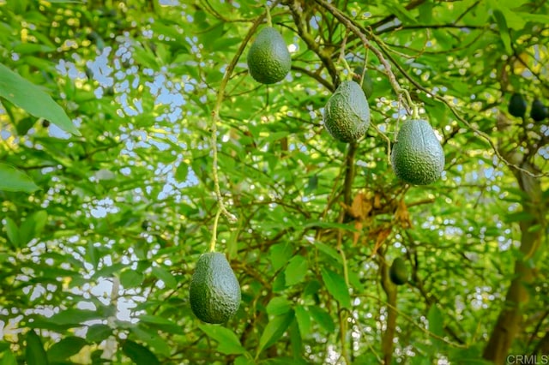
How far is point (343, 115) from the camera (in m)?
0.80
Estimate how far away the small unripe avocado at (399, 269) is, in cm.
198.9
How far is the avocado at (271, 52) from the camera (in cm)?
94.1
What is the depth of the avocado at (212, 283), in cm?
79.1
